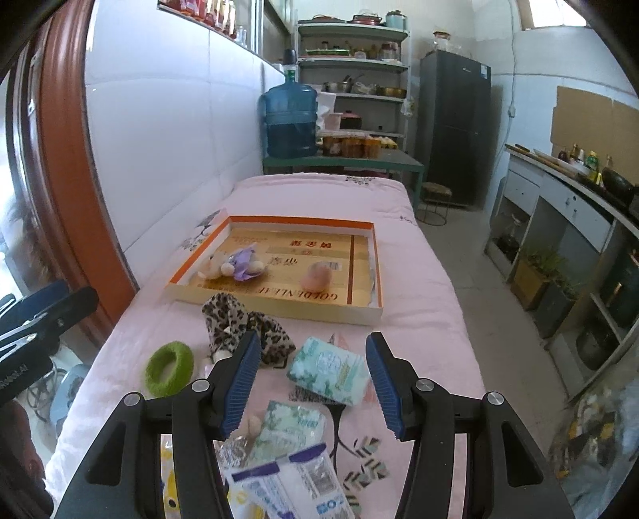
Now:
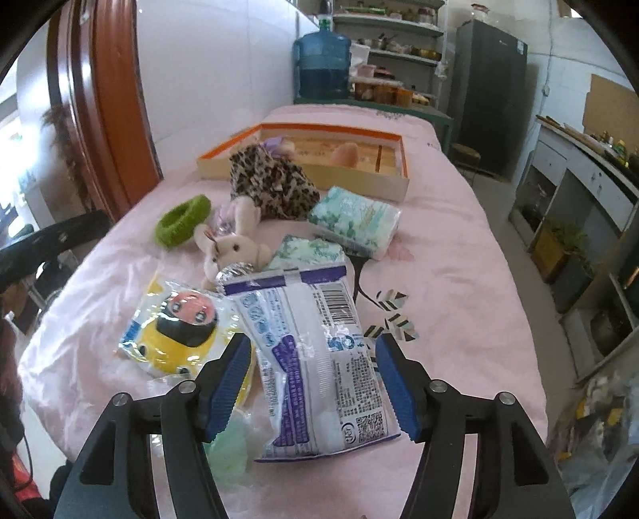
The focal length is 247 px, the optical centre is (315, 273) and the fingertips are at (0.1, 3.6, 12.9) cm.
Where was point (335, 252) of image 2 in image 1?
[315, 418]
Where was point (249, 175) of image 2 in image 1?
[224, 328]
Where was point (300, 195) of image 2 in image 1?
[277, 349]
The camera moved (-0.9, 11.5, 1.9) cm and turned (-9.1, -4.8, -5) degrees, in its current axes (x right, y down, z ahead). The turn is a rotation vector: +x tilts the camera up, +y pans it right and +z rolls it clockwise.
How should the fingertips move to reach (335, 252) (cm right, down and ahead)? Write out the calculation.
In image 1: (315, 418)
Lens distortion: too large to triangulate
Estimated depth ≈ 19.2 cm
Right of the camera = (x - centre x) × depth / focal length = (335 - 315) × 19.2 / 247 = 1.6 cm
Down from the camera = (y - centre y) × depth / focal length = (252 - 273) × 19.2 / 247 = -1.6 cm
Offset = (right, down, depth) - fingertips = (1.6, -1.6, 19.2) - (0.1, 3.6, 12.9) = (1.5, -5.2, 6.3) cm
Is that point where the fingertips would close? no
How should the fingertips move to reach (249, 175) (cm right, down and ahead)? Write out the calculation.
In image 1: (224, 328)
Lens distortion: too large to triangulate
Estimated depth ≈ 24.0 cm
Right of the camera ≈ -7.0 cm
Down from the camera ≈ -10.3 cm
Offset = (right, down, depth) - fingertips = (-7.0, -10.3, 24.0) - (0.1, 3.6, 12.9) = (-7.1, -13.9, 11.1) cm
Is that point where the fingertips would close? no
